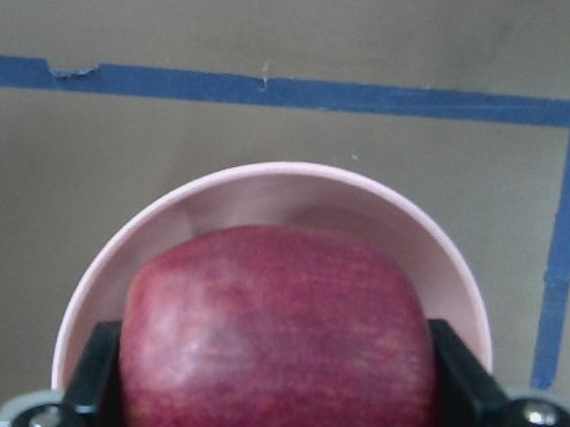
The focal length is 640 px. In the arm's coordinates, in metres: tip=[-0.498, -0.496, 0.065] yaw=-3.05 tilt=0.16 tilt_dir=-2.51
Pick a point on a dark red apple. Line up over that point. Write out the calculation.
Dark red apple: at (280, 376)
Spot straight below the gripper: (269, 354)
Error right in the picture ≈ -0.005 m
Error up in the picture ≈ 0.011 m (measured in the arm's xy plane; from this camera angle, the point appears below the landing spot)
Picture right, in the arm's axes = (cos(yaw), sin(yaw)) = (cos(-3.05), sin(-3.05)) = (-0.996, -0.091)
Picture up, in the arm's axes = (-sin(yaw), cos(yaw)) = (0.091, -0.996)
Move = error right * picture right + error up * picture up = -0.005 * (-0.996, -0.091) + 0.011 * (0.091, -0.996) = (0.006, -0.011) m
Target = tip + move = (-0.498, -0.496) + (0.006, -0.011) = (-0.492, -0.507) m
Distance to move = sqrt(0.006^2 + (-0.011)^2) = 0.013 m
Lined up already (within 0.02 m)? 0.013 < 0.02, so yes
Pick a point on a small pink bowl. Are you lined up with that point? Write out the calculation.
Small pink bowl: at (304, 195)
Spot straight below the gripper: (269, 354)
Error right in the picture ≈ 0.020 m
Error up in the picture ≈ 0.034 m
Picture right, in the arm's axes = (cos(yaw), sin(yaw)) = (cos(-3.05), sin(-3.05)) = (-0.996, -0.091)
Picture up, in the arm's axes = (-sin(yaw), cos(yaw)) = (0.091, -0.996)
Move = error right * picture right + error up * picture up = 0.020 * (-0.996, -0.091) + 0.034 * (0.091, -0.996) = (-0.017, -0.036) m
Target = tip + move = (-0.498, -0.496) + (-0.017, -0.036) = (-0.515, -0.532) m
Distance to move = sqrt((-0.017)^2 + (-0.036)^2) = 0.040 m
Lined up (within 0.02 m)? 0.040 >= 0.02, so no
